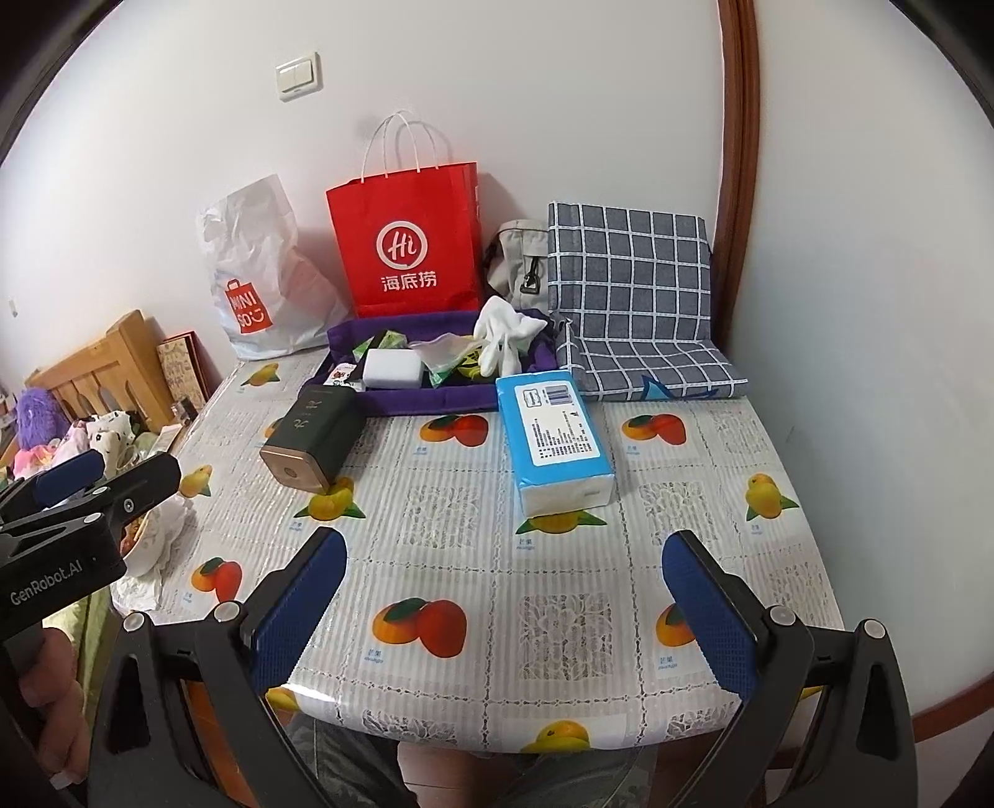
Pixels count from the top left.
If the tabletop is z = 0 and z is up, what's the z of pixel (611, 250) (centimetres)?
14.7 cm
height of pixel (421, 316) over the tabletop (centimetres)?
3.6 cm
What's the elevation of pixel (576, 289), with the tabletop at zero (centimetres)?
9.3 cm
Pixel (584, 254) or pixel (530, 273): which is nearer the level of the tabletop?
Pixel (530, 273)
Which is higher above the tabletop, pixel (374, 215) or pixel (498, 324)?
Pixel (374, 215)
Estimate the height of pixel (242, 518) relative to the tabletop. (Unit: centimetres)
0.0 cm
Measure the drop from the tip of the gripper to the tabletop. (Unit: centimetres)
20.8 cm
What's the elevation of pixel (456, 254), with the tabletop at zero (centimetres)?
13.1 cm
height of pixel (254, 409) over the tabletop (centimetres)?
0.0 cm
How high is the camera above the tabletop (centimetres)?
32.4 cm
